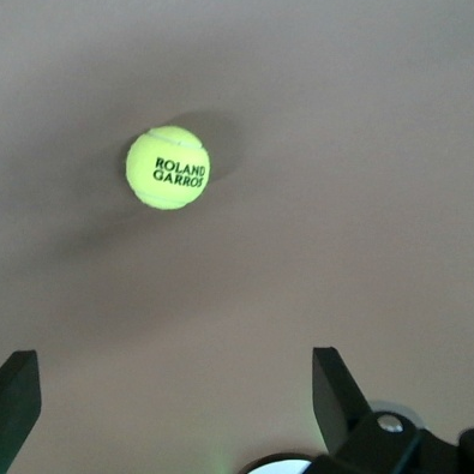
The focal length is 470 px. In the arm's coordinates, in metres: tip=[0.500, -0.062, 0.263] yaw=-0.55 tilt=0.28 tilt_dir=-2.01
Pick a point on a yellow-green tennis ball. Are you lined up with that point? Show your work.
Yellow-green tennis ball: pixel (168, 161)
Spot straight below the gripper: (180, 157)
Error right in the image ≈ -0.009 m
Error up in the image ≈ -0.002 m
Image right, in the arm's axes = (cos(yaw), sin(yaw)) = (cos(-0.55), sin(-0.55)) = (0.853, -0.523)
Image up, in the arm's axes = (-sin(yaw), cos(yaw)) = (0.523, 0.853)
Move = error right * image right + error up * image up = -0.009 * (0.853, -0.523) + (-0.002) * (0.523, 0.853) = (-0.009, 0.003) m
Target = tip + move = (0.500, -0.062) + (-0.009, 0.003) = (0.491, -0.059) m
Distance to move = sqrt((-0.009)^2 + 0.003^2) = 0.009 m
Lined up (within 0.02 m)? 0.009 < 0.02, so yes
